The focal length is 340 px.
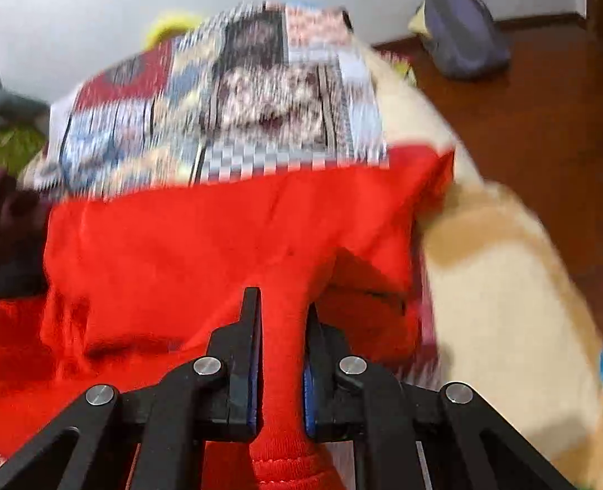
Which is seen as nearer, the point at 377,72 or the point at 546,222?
the point at 377,72

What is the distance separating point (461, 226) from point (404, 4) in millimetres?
1384

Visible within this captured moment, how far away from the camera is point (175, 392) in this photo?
0.068m

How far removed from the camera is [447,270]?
267 millimetres

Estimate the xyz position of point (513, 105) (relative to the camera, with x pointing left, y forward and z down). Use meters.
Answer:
(-0.778, 0.988, -0.475)

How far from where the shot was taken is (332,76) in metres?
0.496

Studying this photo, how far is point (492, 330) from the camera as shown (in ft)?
0.750

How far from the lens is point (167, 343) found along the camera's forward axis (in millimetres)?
271

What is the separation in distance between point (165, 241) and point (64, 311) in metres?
0.164

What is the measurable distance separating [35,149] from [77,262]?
1.694 m

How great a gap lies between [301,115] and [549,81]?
1215 millimetres

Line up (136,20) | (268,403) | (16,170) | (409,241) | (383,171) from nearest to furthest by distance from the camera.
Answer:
(268,403) < (409,241) < (383,171) < (136,20) < (16,170)

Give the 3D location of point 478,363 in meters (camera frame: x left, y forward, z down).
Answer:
(-0.131, 0.219, 0.089)

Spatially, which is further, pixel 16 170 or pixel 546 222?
pixel 16 170

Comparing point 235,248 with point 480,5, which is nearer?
point 235,248

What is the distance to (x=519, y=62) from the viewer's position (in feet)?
3.601

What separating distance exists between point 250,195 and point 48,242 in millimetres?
278

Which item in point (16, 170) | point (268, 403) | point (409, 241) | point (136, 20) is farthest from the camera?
point (16, 170)

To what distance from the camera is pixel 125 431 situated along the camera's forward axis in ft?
0.207

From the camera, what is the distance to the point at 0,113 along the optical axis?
3.662ft

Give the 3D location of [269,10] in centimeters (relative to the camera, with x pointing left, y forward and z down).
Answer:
(6.0, 62.0, -51.0)

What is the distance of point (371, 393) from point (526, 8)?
193.3 centimetres

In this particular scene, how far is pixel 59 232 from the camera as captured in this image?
361 mm
